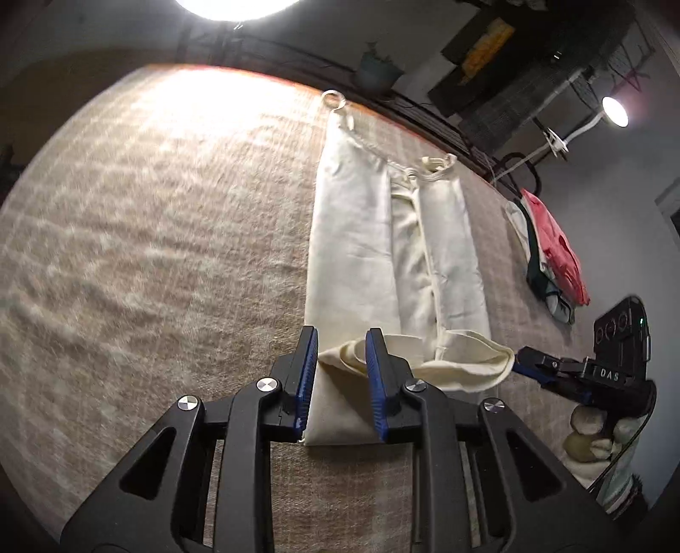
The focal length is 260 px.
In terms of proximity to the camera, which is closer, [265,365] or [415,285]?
[265,365]

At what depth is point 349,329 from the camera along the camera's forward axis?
0.198m

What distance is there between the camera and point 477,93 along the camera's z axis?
64.5cm

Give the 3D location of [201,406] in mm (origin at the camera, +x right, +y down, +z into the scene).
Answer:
(-44, 43, 67)

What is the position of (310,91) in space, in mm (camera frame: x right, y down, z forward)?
(-52, -308, 376)

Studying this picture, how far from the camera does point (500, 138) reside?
2.023ft

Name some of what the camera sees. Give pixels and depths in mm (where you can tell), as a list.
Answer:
- beige woven table cover (149, 255): 163 mm
- loose roll (463, 362)
- lamp (614, 112)
- cream garment (383, 255): 250 mm

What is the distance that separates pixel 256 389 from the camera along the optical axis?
77 millimetres

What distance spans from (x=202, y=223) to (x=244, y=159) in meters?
0.092

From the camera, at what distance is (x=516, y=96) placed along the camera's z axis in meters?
0.509

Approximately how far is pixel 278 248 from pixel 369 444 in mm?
170

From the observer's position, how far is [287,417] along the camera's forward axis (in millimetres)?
71

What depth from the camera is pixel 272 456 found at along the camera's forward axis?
134mm

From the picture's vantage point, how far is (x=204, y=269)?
0.577 ft

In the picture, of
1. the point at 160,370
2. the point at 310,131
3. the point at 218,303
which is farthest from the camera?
the point at 310,131

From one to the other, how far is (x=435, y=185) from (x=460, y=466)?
388 millimetres

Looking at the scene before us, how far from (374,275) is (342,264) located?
0.032 m

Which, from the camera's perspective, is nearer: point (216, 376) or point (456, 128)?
point (216, 376)
